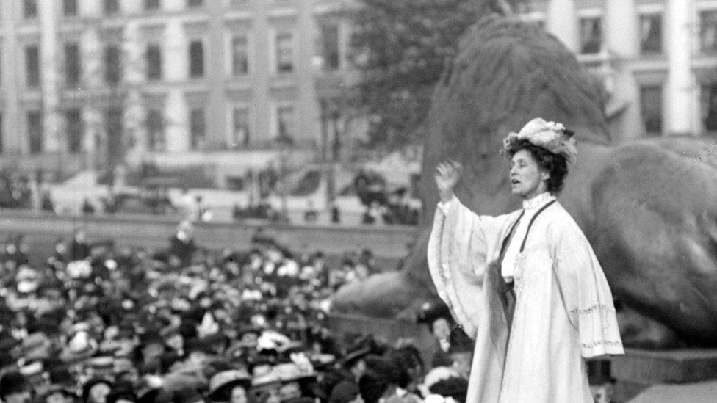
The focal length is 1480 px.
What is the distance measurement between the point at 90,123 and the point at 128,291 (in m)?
27.5

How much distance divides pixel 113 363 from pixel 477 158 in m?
3.72

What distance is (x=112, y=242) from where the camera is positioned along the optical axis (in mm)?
28516

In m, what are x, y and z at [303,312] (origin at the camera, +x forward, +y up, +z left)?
(15.63, -1.17, 0.58)

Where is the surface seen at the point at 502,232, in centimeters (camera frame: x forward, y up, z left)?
(665, -14, -65)

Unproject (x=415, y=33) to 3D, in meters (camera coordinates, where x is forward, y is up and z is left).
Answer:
(33.09, 3.75, -1.27)

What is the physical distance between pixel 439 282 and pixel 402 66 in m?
25.9

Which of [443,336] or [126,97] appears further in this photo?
[126,97]

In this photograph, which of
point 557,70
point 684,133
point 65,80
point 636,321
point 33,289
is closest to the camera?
point 636,321

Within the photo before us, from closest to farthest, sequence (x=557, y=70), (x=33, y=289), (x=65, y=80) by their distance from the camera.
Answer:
(x=557, y=70) → (x=33, y=289) → (x=65, y=80)

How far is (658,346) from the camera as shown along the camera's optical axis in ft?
35.1

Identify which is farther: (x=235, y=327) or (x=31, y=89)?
(x=31, y=89)

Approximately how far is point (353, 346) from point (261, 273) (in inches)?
327

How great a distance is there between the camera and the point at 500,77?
13297 millimetres

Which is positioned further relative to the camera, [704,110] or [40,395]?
[704,110]

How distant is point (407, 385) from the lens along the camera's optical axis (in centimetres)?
1100

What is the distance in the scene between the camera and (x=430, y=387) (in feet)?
33.1

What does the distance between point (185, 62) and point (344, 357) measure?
1378 inches

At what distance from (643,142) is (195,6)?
34.0 metres

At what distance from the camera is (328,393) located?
1031 centimetres

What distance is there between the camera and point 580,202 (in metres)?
11.3

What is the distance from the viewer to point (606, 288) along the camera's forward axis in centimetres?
631

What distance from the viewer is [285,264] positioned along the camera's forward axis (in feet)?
69.3
